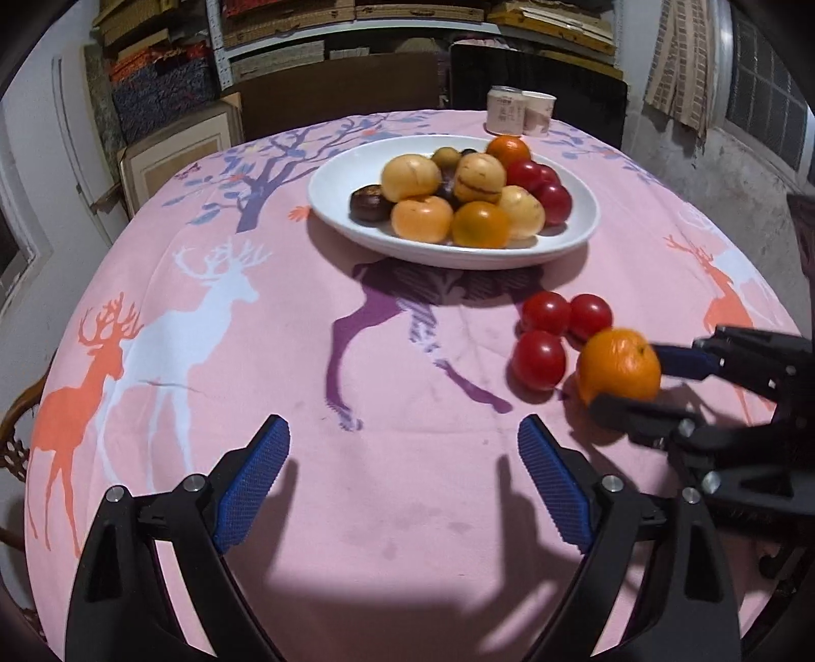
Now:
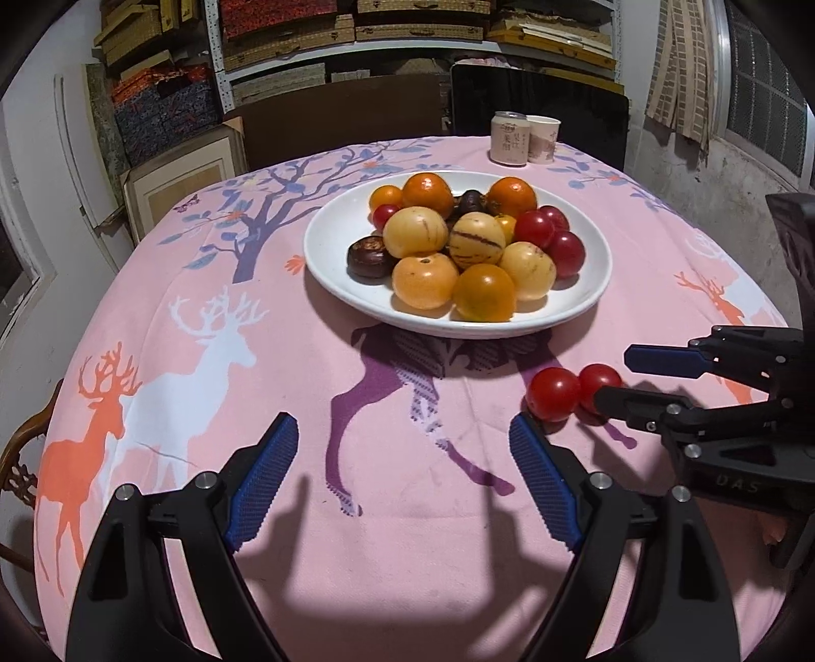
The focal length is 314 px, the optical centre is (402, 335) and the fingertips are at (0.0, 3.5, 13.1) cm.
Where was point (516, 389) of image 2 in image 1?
[510, 317]
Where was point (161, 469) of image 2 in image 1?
[160, 398]
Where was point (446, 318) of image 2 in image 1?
[445, 245]
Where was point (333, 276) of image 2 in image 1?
[337, 217]
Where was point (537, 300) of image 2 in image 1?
[528, 237]
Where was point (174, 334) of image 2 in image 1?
[178, 277]
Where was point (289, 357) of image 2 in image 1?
[292, 290]
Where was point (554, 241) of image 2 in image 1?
[543, 187]
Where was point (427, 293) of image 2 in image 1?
[426, 228]
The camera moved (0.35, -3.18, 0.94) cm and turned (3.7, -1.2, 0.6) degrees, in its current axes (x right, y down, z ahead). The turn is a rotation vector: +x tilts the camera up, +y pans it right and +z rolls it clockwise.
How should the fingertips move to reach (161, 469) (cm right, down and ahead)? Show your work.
Match in image 1: (160, 398)
Lens distortion: too large to triangulate
Estimated depth: about 13.5 cm
Right of the camera: about -14.6 cm
Down from the camera: about 8.1 cm
Offset = (right, down, depth) - fingertips = (-14.6, 8.1, 13.5) - (0.0, 3.5, 13.1) = (-14.6, 4.6, 0.4) cm
Would closing now pinch that exact spot? no
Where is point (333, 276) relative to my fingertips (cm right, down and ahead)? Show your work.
Match in image 1: (337, 217)
Lens distortion: too large to triangulate
Estimated depth: about 22.8 cm
Right of the camera = (x - centre x) * depth / focal length = (333 - 402) * 22.8 / 314 = -5.0 cm
Down from the camera = (y - centre y) * depth / focal length = (276 - 335) * 22.8 / 314 = -4.3 cm
Offset = (right, down, depth) - fingertips = (-5.0, -4.3, 22.8) - (0.0, 3.5, 13.1) = (-5.0, -7.8, 9.7) cm
Would closing now pinch that exact spot? no
